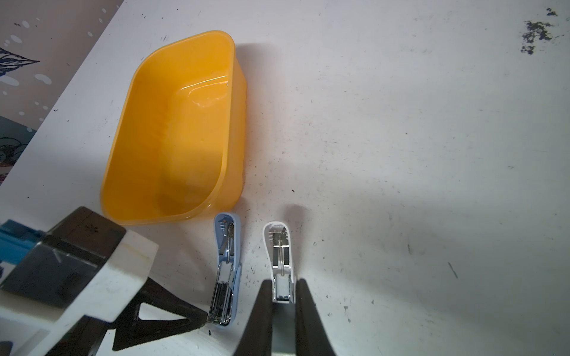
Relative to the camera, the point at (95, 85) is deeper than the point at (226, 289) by 0.23 metres.
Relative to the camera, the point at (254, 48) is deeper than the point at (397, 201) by 0.13 metres.
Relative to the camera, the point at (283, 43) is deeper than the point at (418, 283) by 0.15 metres.
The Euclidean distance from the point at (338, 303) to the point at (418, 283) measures 0.07 metres.
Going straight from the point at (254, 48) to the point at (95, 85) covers 0.37 metres.
